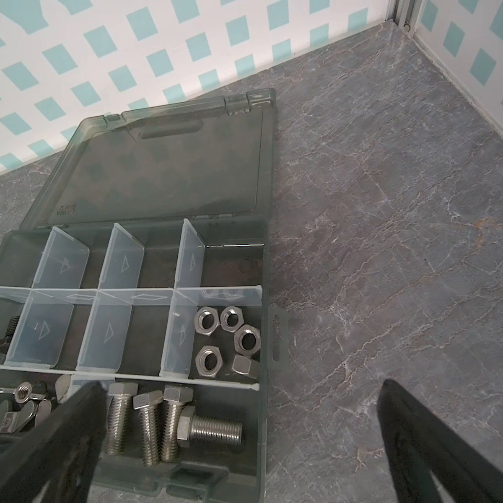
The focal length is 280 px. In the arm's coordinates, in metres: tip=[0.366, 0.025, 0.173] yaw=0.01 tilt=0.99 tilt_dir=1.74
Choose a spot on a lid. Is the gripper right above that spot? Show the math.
Lid: pixel (180, 159)
Where the gripper would land: (284, 404)
Gap right in the image ≈ -0.113 m
Gap up in the image ≈ 0.264 m
Image right, in the arm's axes = (cos(yaw), sin(yaw)) = (cos(0.01), sin(0.01)) = (1.000, 0.010)
Image up, in the arm's axes = (-sin(yaw), cos(yaw)) = (-0.010, 1.000)
Move = gap right × image right + gap up × image up = -0.113 × (1.000, 0.010) + 0.264 × (-0.010, 1.000) = (-0.116, 0.263) m
Goal = tip + move = (0.366, 0.025) + (-0.116, 0.263) = (0.250, 0.288) m
Length of the move = √((-0.116)² + 0.263²) = 0.287 m
Lined up (within 0.02 m)? 0.287 ≥ 0.02, so no
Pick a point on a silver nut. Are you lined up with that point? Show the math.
Silver nut: pixel (208, 371)
Where the gripper would land: (284, 404)
Gap right in the image ≈ -0.063 m
Gap up in the image ≈ 0.024 m
Image right, in the arm's axes = (cos(yaw), sin(yaw)) = (cos(0.01), sin(0.01)) = (1.000, 0.010)
Image up, in the arm's axes = (-sin(yaw), cos(yaw)) = (-0.010, 1.000)
Move = gap right × image right + gap up × image up = -0.063 × (1.000, 0.010) + 0.024 × (-0.010, 1.000) = (-0.063, 0.023) m
Goal = tip + move = (0.366, 0.025) + (-0.063, 0.023) = (0.303, 0.048) m
Length of the move = √((-0.063)² + 0.023²) = 0.067 m
Lined up (within 0.02 m)? 0.067 ≥ 0.02, so no
